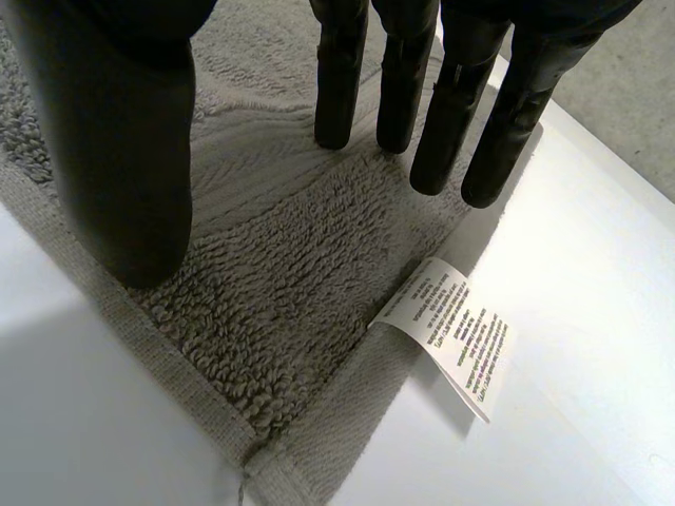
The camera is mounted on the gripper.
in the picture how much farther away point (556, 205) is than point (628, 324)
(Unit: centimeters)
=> Approximately 5.5 cm
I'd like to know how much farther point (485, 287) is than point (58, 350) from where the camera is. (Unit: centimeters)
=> Approximately 8.3 cm
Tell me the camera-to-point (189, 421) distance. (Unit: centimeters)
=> Approximately 9.4 cm
